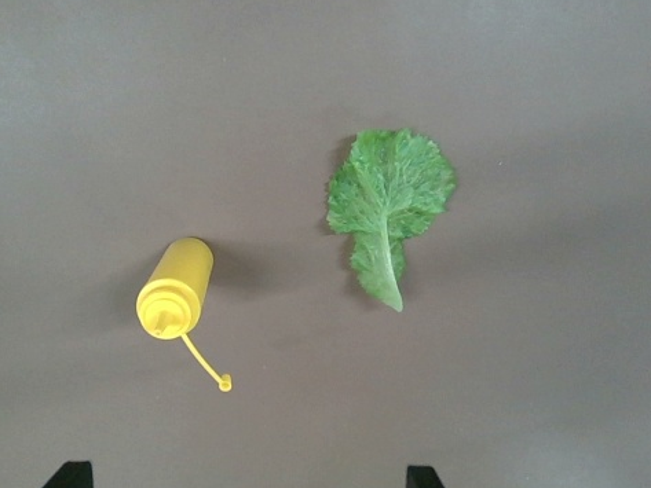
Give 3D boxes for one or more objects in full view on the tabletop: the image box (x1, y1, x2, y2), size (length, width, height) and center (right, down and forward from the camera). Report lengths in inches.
1. yellow squeeze bottle: [136, 238, 231, 392], [3.6, 1.7, 6.1], [-4.1, 1.6, 17.8] in
2. green lettuce leaf: [328, 129, 456, 311], [5.9, 4.2, 1.2], [2.1, -1.3, 20.3] in

